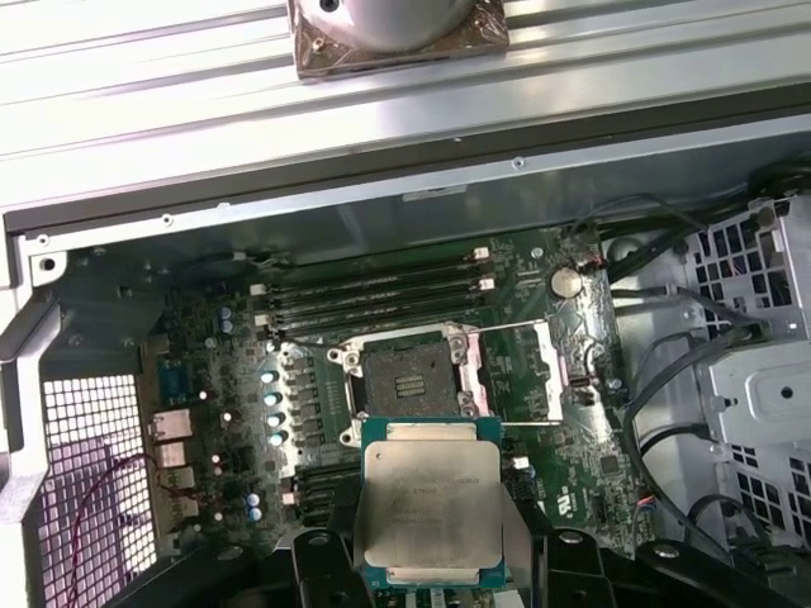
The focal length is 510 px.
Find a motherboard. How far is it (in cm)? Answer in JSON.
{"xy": [271, 361], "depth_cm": 33.7}
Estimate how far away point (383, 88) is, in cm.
37.6
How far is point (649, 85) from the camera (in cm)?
36.5
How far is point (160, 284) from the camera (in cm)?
29.4
